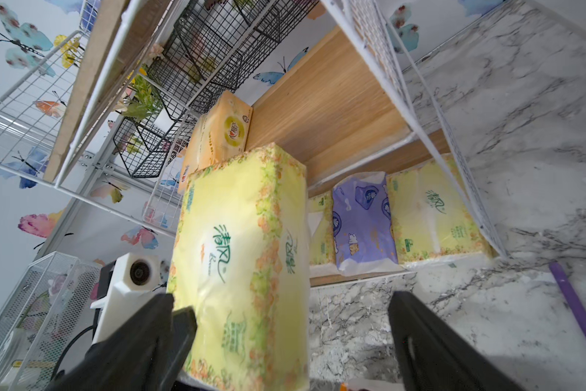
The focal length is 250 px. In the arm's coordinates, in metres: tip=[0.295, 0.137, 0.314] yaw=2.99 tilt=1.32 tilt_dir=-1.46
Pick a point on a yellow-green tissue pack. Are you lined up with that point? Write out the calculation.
Yellow-green tissue pack: pixel (242, 237)
Where the gripper would land if it went straight down: (492, 375)
Error right in the image ≈ -0.035 m
Error up in the image ≈ 0.043 m
Image right, in the arm's axes = (cos(yaw), sin(yaw)) = (cos(2.99), sin(2.99)) = (-0.989, 0.151)
Image up, in the arm's axes = (-sin(yaw), cos(yaw)) = (-0.151, -0.989)
Move = error right × image right + error up × image up = -0.035 × (-0.989, 0.151) + 0.043 × (-0.151, -0.989) = (0.028, -0.048) m
Target = tip + move = (0.295, 0.137) + (0.028, -0.048) = (0.323, 0.089) m
Length of the move = √(0.028² + (-0.048)²) = 0.056 m
Lined up (within 0.02 m)? 0.056 ≥ 0.02, so no
